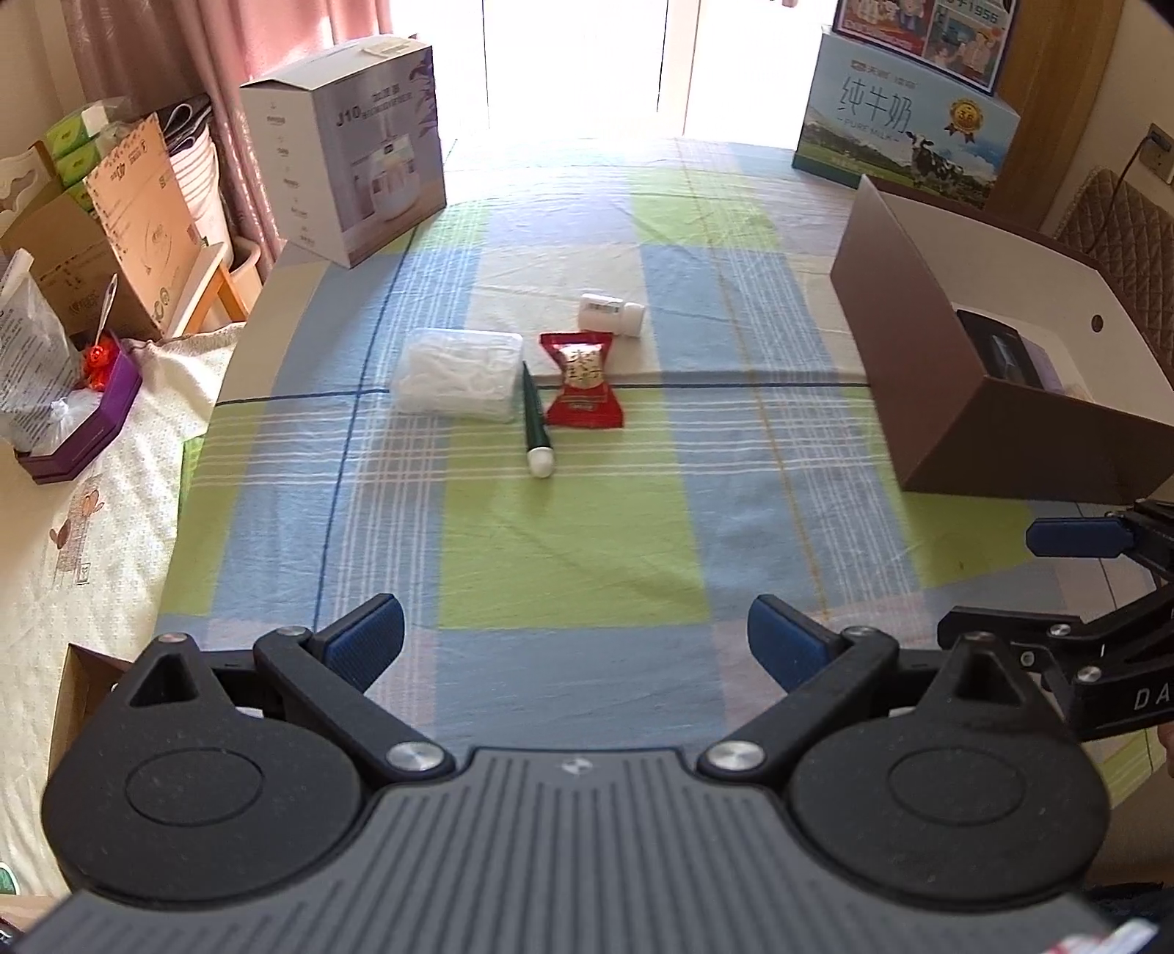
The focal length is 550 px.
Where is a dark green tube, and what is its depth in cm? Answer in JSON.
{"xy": [536, 419], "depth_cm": 33.8}
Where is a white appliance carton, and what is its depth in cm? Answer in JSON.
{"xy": [353, 180], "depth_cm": 38.5}
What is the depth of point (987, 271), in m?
0.411
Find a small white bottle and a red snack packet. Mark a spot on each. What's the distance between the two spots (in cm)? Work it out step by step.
Small white bottle: pixel (611, 314), depth ~ 38.1 cm
Red snack packet: pixel (584, 380), depth ~ 34.6 cm
Difference in the image plane ~ 5.8 cm
Depth difference = 38.1 - 34.6 = 3.5 cm
Total distance = sqrt(difference in the image plane**2 + depth difference**2) = sqrt(5.8**2 + 3.5**2) = 6.8 cm
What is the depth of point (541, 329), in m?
0.402
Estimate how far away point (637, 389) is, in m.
0.373
